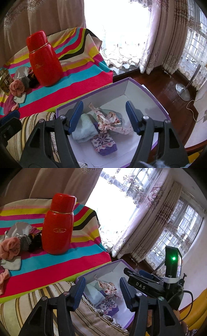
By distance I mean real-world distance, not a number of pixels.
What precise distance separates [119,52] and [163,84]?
0.970m

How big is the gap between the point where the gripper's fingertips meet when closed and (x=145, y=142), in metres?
0.093

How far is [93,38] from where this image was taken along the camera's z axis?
1.339 ft

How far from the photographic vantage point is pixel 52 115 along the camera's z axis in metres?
0.194

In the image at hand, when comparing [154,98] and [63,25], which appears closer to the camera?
[154,98]

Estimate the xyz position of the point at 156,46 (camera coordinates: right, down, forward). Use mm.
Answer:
(668, -444, 801)

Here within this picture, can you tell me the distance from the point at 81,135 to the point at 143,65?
1.150 metres

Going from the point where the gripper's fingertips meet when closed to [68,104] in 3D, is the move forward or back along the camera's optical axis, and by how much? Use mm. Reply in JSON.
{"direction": "forward", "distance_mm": 104}

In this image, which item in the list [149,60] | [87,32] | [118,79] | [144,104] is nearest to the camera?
[144,104]

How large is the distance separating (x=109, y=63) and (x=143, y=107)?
2.812 feet

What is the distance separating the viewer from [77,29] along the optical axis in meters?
0.486

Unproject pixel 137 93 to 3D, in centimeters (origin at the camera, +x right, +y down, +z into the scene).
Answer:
(13.7, 4.9, 31.0)

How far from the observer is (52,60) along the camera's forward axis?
25.6 centimetres

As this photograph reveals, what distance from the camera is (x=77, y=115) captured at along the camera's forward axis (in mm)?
92

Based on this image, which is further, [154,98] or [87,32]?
[87,32]

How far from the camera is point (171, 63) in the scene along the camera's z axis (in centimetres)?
109.4

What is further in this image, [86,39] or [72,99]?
[86,39]

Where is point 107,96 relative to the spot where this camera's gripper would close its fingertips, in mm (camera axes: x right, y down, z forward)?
(11, 27, 198)

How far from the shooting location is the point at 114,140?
229mm

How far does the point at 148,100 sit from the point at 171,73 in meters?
1.549

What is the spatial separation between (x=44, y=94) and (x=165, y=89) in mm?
1497

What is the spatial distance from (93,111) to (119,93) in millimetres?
142

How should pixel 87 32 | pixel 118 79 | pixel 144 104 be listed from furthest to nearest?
pixel 118 79, pixel 87 32, pixel 144 104

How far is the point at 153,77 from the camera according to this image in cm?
124.7

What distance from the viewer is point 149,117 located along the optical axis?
0.235 feet

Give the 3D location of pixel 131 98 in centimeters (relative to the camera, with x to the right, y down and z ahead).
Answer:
(12.6, 8.0, 35.5)

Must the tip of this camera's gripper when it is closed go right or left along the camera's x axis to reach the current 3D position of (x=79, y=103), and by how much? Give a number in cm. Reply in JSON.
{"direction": "left", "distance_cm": 3.7}
